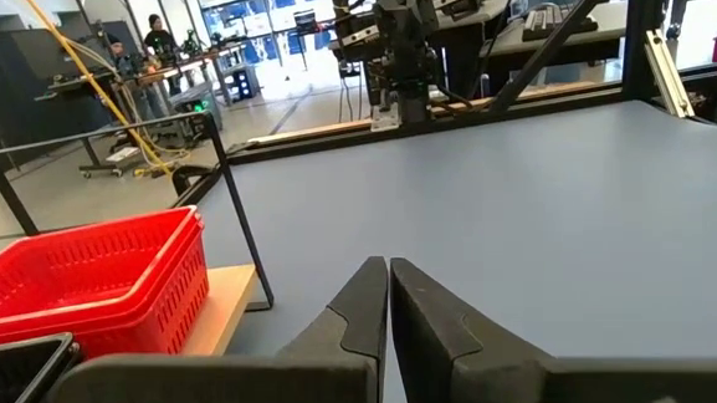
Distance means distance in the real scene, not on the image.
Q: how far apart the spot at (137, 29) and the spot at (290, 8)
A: 1616 mm
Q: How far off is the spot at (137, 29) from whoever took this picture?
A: 4135 mm
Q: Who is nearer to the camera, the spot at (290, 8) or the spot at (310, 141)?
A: the spot at (310, 141)
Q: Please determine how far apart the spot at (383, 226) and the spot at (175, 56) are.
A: 4319 mm
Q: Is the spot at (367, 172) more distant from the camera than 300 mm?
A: yes
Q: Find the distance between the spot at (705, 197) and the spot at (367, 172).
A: 399 mm
